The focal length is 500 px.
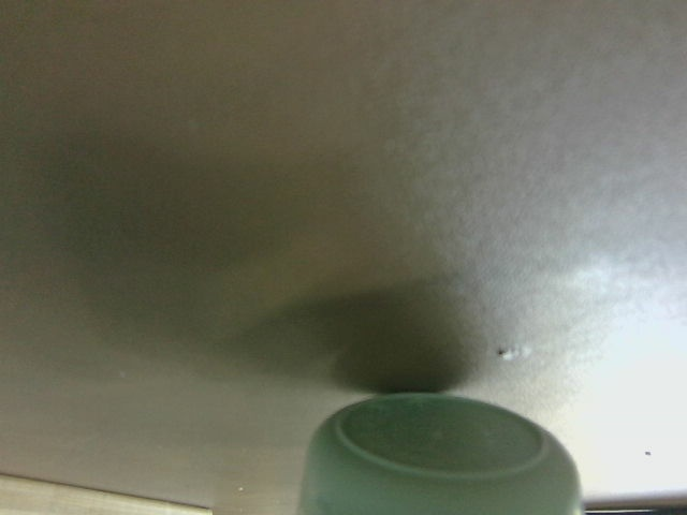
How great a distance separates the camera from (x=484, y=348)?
10.7cm

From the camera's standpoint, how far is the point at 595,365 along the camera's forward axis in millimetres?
116

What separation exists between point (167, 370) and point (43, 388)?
0.038 meters

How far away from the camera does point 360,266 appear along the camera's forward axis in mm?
78

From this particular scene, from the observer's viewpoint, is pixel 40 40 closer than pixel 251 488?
Yes

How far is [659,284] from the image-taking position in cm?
8.4

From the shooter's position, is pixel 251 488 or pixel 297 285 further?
pixel 251 488

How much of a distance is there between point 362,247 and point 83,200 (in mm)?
38

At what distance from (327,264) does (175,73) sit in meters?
0.038

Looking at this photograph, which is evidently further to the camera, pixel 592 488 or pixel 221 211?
pixel 592 488

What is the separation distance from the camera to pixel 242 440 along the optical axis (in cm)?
17.7

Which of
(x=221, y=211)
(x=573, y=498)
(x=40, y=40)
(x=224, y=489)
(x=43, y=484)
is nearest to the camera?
(x=40, y=40)

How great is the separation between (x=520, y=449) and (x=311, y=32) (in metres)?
0.108

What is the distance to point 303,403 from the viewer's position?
5.54 inches

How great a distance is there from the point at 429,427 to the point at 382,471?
0.062 feet

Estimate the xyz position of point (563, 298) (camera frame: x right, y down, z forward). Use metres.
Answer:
(0.039, 0.008, 0.088)

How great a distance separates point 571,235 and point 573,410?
0.325 ft

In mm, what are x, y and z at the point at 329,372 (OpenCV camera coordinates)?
(-4, 28, 119)

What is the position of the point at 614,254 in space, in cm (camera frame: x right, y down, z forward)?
(4.1, 0.0, 7.6)

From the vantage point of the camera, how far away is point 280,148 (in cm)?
5.6

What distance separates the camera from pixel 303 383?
12.5 centimetres

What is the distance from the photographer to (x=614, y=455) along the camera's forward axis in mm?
209

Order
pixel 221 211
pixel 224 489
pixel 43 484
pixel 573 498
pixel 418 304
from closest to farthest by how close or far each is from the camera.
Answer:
1. pixel 221 211
2. pixel 418 304
3. pixel 573 498
4. pixel 43 484
5. pixel 224 489
